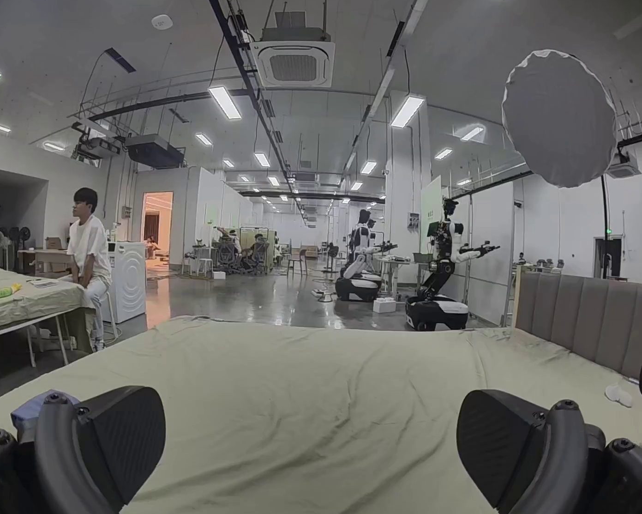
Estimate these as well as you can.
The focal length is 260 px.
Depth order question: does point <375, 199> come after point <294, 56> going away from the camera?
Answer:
yes
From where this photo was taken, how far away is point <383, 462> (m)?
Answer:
0.39 m
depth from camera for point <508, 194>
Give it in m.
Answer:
2.55 m
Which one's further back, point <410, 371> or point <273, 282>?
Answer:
point <273, 282>
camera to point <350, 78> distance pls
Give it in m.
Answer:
5.65 m
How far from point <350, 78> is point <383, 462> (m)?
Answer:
7.22 m
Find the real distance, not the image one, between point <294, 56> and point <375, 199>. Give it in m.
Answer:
5.85 m
